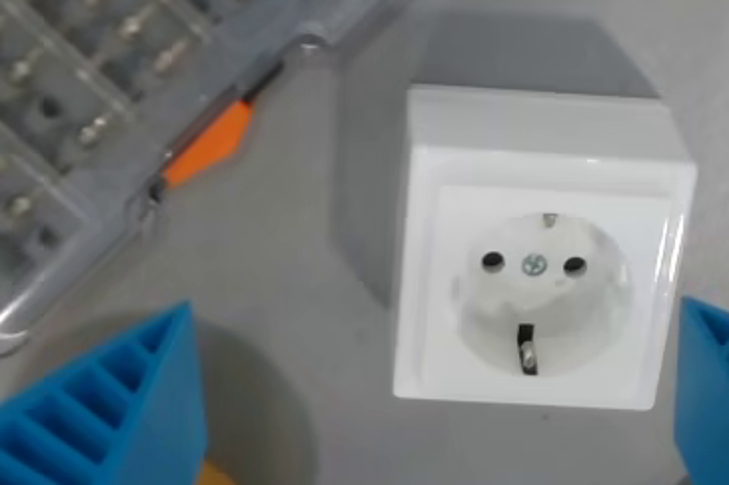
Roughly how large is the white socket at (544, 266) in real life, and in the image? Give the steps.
Physical size ≈ 7.3 cm
Endpoints: (537, 401), (555, 94)
Apparent size = sqrt((555 - 537)^2 + (401 - 94)^2) = 308 px
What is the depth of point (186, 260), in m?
0.31
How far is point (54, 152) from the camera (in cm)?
27.9
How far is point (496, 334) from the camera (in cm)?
27.9
